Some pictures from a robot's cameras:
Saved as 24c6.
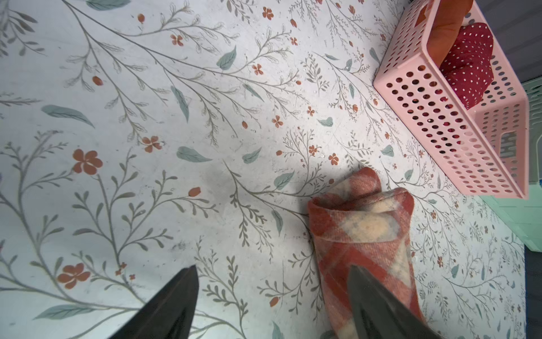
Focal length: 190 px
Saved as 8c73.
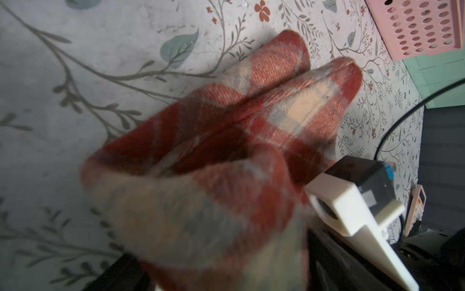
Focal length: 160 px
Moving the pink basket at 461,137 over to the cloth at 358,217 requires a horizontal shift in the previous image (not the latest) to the left.
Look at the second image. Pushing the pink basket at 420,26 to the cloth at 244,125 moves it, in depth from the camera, closer
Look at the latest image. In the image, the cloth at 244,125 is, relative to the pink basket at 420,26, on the left.
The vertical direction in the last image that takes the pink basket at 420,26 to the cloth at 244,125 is down.
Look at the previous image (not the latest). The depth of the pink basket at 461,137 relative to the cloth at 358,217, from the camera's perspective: farther.
